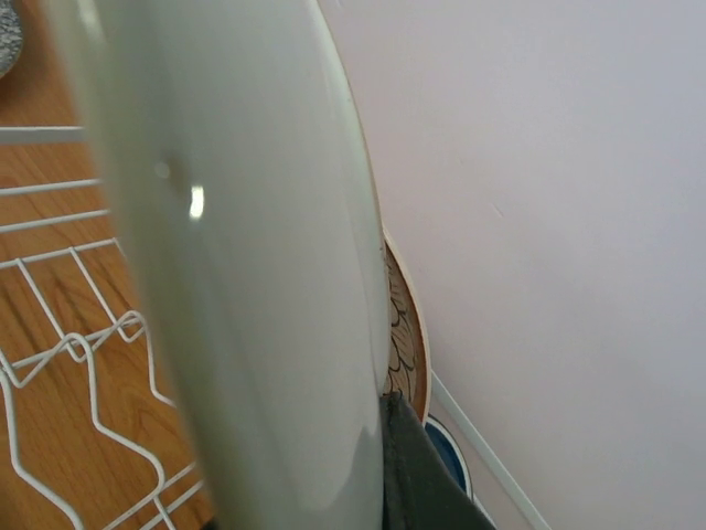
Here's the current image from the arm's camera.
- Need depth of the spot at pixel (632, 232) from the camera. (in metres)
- That's 0.272 m.
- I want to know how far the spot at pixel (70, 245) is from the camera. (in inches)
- Approximately 11.9 in.
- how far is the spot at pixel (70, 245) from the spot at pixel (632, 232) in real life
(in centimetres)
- Roughly 37.9 cm.
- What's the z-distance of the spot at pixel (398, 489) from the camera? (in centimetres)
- It's 5.7 cm away.
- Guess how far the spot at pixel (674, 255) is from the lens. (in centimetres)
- It's roughly 26.2 cm from the lens.
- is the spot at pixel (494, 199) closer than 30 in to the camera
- yes
